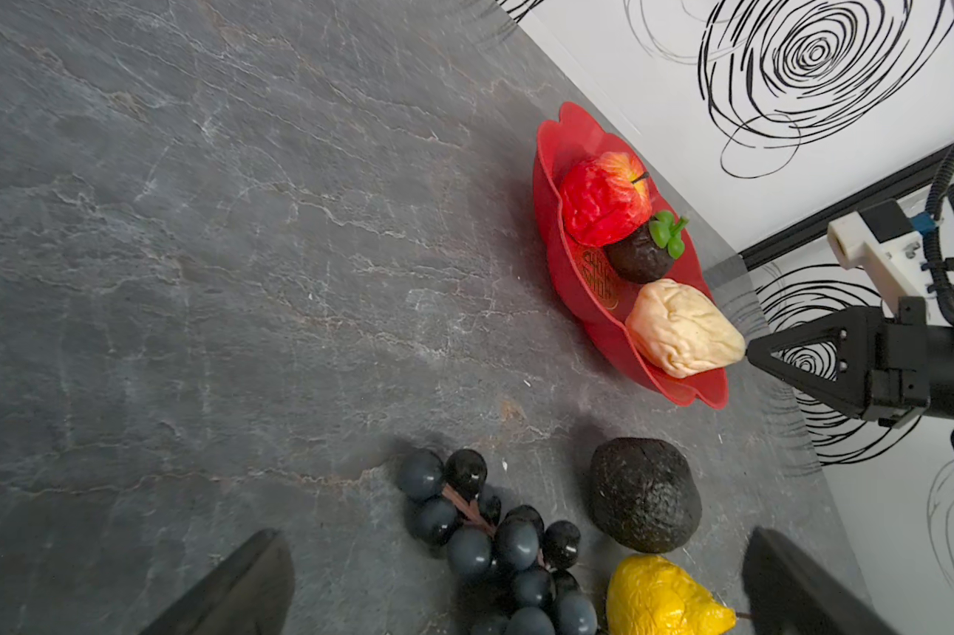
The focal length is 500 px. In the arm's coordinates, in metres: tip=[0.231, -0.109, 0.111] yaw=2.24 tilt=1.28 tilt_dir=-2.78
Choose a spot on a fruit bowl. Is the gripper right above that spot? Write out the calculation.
Fruit bowl: at (571, 268)
Spot straight below the gripper: (258, 614)
Offset right in the image ~ 0.114 m
Offset up in the image ~ 0.168 m
Image right, in the arm's axes = (cos(yaw), sin(yaw)) = (cos(2.24), sin(2.24)) = (-0.620, 0.784)
Image up, in the arm's axes = (-sin(yaw), cos(yaw)) = (-0.784, -0.620)
Move = offset right * image right + offset up * image up = 0.114 * (-0.620, 0.784) + 0.168 * (-0.784, -0.620) = (-0.202, -0.015) m
New position = tip + move = (0.231, -0.109) + (-0.202, -0.015) = (0.029, -0.124) m
Distance to move = sqrt((-0.202)**2 + (-0.015)**2) = 0.203 m
Lined up (within 0.02 m)? 0.203 >= 0.02, so no
